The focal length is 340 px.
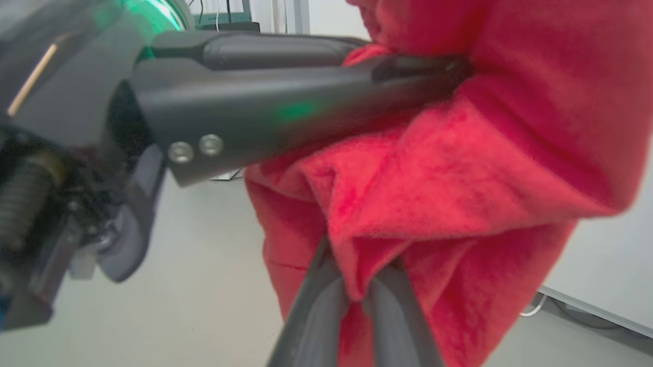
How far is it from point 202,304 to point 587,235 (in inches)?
31.13

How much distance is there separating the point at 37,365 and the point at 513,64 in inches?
35.73

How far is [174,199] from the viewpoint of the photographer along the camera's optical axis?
3.855ft

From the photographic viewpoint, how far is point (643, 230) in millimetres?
482

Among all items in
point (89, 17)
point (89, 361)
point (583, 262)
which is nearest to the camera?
point (89, 17)

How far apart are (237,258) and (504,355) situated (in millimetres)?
657

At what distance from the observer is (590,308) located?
584mm

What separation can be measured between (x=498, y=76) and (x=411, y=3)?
0.026m

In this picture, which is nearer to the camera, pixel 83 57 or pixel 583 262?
pixel 83 57

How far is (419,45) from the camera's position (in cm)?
8.1

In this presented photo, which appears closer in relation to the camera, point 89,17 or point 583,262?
point 89,17

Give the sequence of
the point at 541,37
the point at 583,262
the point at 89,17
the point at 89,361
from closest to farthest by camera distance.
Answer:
the point at 541,37 → the point at 89,17 → the point at 583,262 → the point at 89,361

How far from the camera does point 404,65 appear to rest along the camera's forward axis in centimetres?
7.8

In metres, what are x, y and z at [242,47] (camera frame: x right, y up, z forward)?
(-0.024, 0.039, 0.100)

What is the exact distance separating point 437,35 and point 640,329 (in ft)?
2.558

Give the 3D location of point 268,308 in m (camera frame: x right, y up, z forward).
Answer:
(-0.127, -0.273, 0.727)

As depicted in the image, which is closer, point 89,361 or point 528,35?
point 528,35

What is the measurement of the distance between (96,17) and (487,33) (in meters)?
0.093

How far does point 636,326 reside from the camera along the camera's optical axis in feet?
1.757

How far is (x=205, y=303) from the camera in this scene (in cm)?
75.6

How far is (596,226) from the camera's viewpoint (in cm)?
52.7

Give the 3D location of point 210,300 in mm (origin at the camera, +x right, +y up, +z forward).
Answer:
(-260, -265, 763)

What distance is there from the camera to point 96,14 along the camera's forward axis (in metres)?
0.087
